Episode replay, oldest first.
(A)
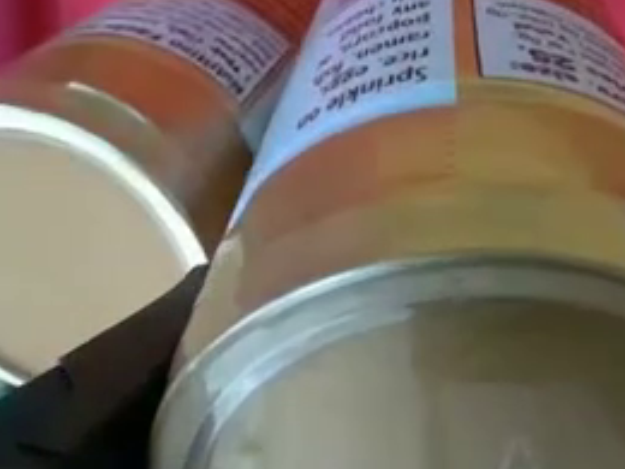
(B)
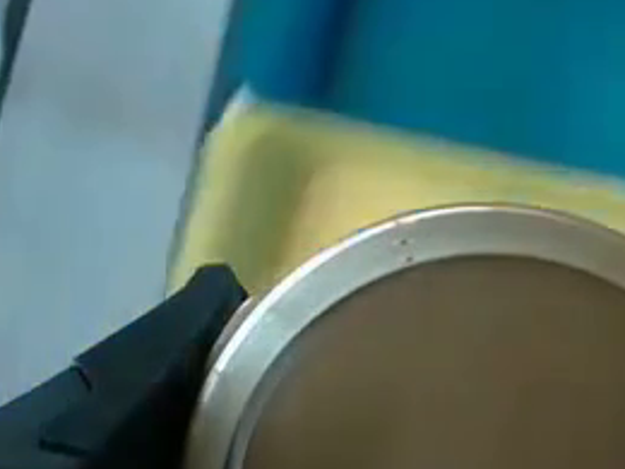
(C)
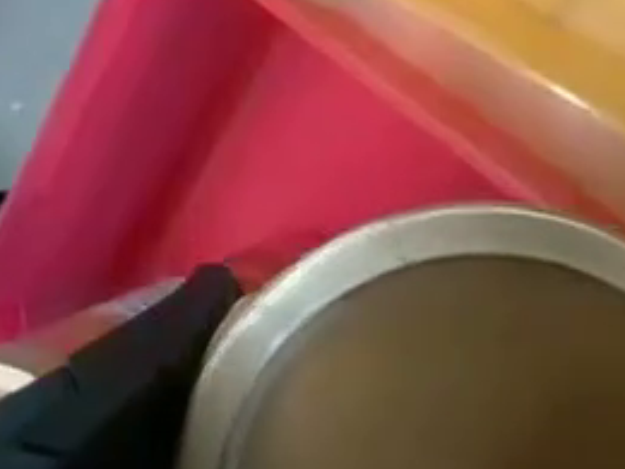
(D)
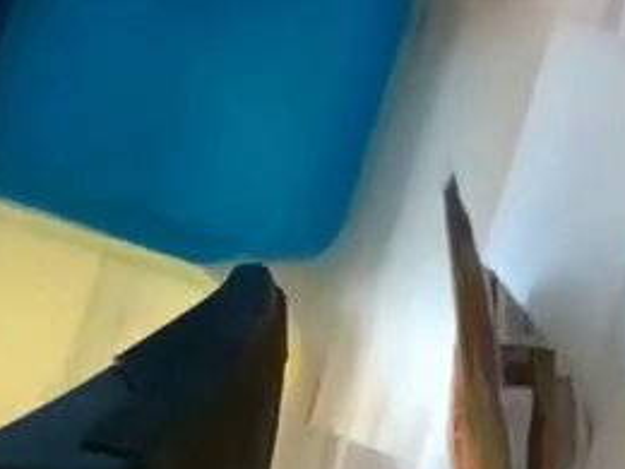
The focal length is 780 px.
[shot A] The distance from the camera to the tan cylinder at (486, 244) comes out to 59 mm.
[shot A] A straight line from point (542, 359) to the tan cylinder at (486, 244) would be 11 mm long.
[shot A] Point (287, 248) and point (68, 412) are 23 mm apart.
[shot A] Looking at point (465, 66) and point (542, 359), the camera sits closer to point (542, 359).
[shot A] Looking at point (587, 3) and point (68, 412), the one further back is point (587, 3).
